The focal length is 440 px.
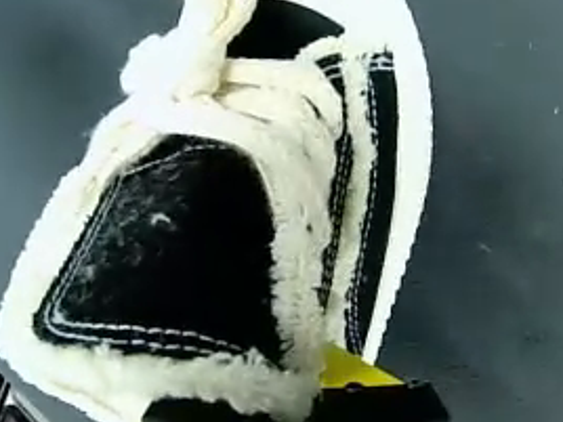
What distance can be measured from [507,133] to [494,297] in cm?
7.9

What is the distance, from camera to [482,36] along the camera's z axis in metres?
0.191

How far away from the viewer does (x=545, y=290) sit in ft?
0.618

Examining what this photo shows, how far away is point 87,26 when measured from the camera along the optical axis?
0.240m

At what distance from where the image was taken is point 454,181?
0.647ft

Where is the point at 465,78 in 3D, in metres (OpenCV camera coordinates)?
(0.089, -0.063, 0.194)

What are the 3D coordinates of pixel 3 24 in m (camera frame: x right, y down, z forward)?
(-0.209, -0.133, 0.259)

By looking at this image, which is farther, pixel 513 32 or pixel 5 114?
pixel 5 114

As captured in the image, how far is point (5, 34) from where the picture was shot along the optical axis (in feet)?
0.847

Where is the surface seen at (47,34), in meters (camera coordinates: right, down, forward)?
(-0.158, -0.114, 0.248)

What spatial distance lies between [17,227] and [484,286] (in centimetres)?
28.0

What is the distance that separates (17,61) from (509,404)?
368 mm

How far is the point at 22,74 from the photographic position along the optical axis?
0.832 ft

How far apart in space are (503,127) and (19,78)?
0.975 ft

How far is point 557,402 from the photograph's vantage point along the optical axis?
187mm

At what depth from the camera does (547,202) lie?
0.187 meters

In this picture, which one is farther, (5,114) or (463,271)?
(5,114)

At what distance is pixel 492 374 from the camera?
195 millimetres

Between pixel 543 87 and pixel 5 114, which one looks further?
pixel 5 114

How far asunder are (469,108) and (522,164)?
38 millimetres

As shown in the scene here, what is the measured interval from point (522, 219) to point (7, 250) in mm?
311
